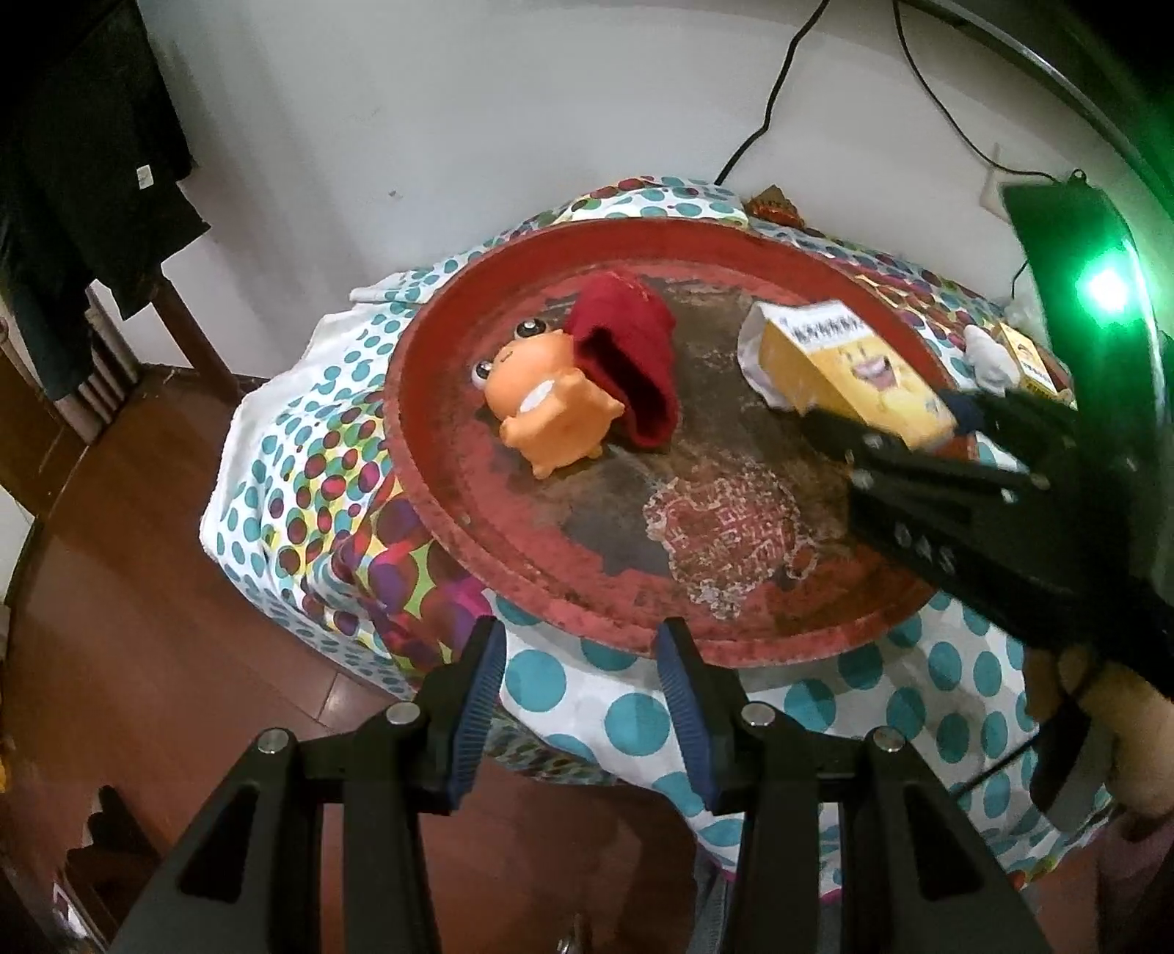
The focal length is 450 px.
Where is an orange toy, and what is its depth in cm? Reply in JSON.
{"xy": [556, 419], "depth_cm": 18.0}
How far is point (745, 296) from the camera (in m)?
0.29
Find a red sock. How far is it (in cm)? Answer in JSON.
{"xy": [621, 326], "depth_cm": 18.4}
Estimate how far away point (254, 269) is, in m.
0.68
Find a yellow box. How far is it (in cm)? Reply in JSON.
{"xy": [821, 356], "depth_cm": 16.0}
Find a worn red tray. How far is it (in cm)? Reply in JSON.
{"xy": [723, 531], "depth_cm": 19.5}
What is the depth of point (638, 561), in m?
0.19
